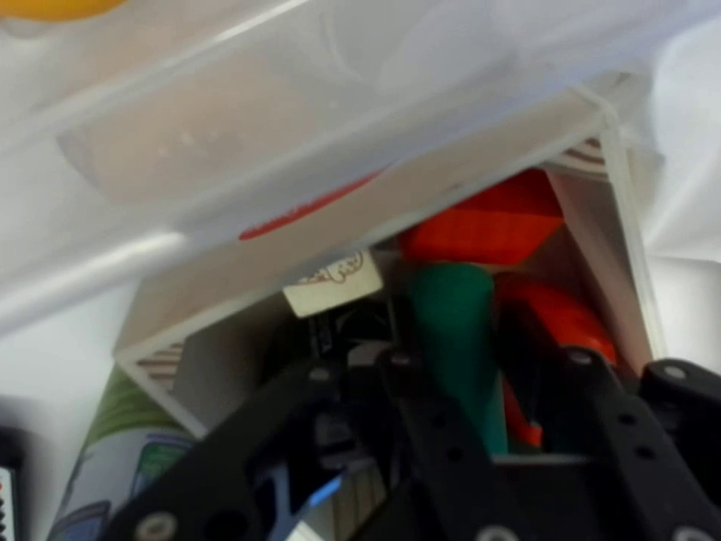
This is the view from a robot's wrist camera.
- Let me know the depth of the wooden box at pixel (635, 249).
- 134 mm, roughly.
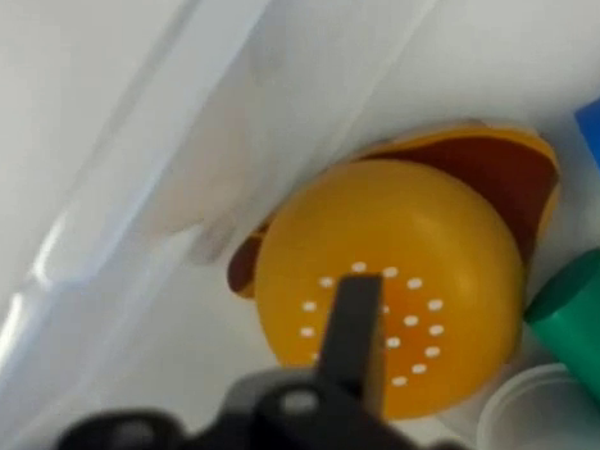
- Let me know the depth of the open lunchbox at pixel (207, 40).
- 142 mm, roughly.
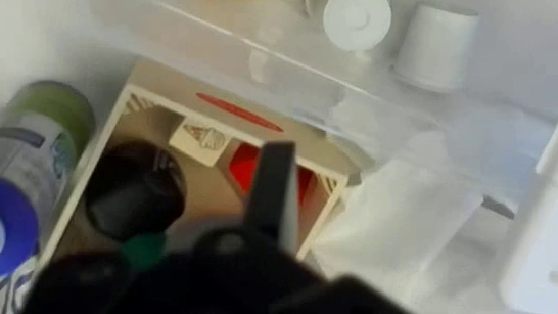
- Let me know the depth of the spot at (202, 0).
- 432 mm, roughly.
